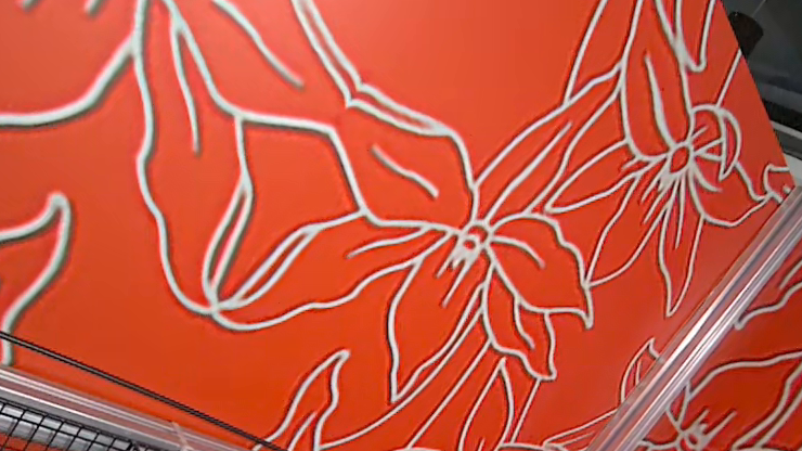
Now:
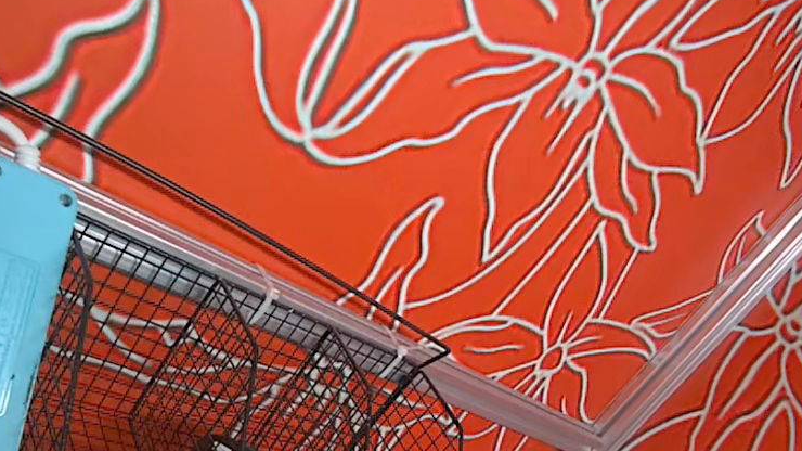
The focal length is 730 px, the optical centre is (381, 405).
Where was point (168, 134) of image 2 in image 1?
[82, 319]
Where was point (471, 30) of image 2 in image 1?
[361, 212]
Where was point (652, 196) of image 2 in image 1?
[547, 333]
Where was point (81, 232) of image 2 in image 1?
out of view
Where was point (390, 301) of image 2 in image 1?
[304, 445]
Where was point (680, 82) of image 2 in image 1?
[558, 238]
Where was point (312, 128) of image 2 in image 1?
[219, 302]
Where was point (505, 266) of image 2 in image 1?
[414, 403]
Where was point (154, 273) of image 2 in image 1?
[69, 442]
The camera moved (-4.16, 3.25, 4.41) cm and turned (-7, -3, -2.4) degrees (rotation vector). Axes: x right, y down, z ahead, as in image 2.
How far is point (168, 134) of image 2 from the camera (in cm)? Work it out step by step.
In image 1: (82, 319)
Lens distortion: small, but non-square pixels can throw off triangulation
Depth by eye ≈ 45.5 cm
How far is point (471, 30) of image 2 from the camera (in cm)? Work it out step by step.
In image 1: (361, 212)
Lens distortion: small, but non-square pixels can throw off triangulation
Depth by eye ≈ 50.4 cm
